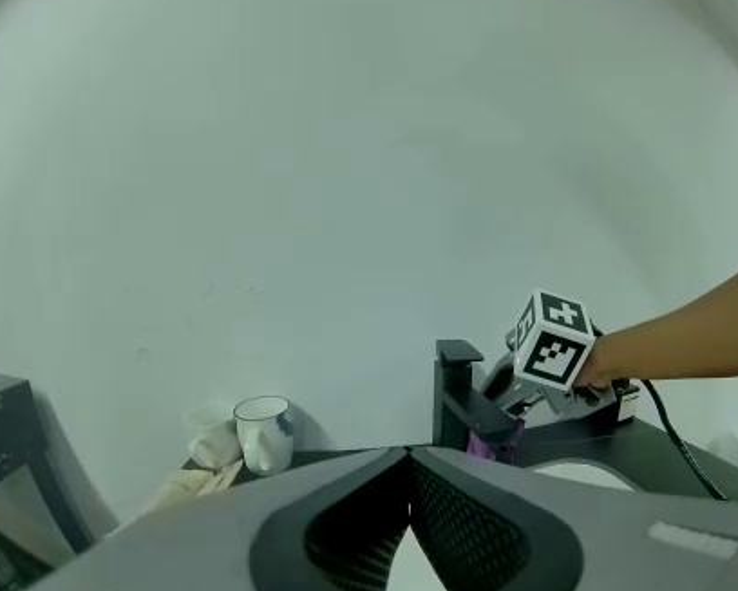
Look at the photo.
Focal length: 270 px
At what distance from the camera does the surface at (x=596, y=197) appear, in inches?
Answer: About 15.9 inches.
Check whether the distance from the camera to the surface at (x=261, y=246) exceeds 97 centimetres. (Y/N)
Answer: N.
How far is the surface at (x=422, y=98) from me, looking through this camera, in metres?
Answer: Looks like 0.391 metres.
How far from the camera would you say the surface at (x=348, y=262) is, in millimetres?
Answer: 396 millimetres or so.
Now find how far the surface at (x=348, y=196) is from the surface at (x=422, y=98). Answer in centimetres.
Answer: Straight line: 20.9 centimetres.
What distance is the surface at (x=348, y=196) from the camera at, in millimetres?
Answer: 394 millimetres, roughly.
